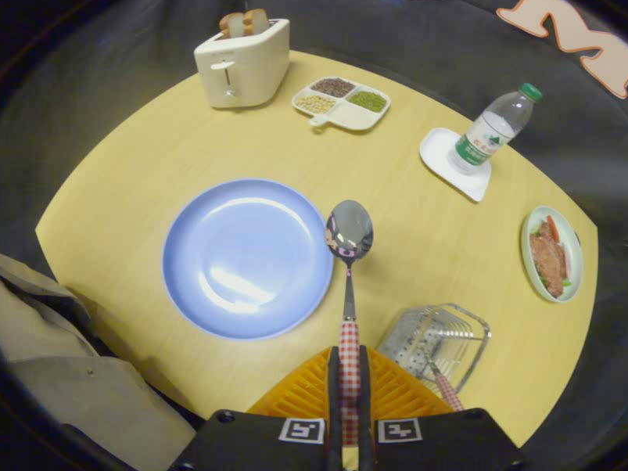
How far from the blue plate at <248, 259> is the spoon at <349, 233>? Give it in cm. 16.0 centimeters
Is it the round yellow table at <160, 153> or the blue plate at <248, 259> that's farther from the camera? The round yellow table
I need to know which of the spoon at <349, 233> and the spot at <285, 371> is farther from the camera. The spot at <285, 371>
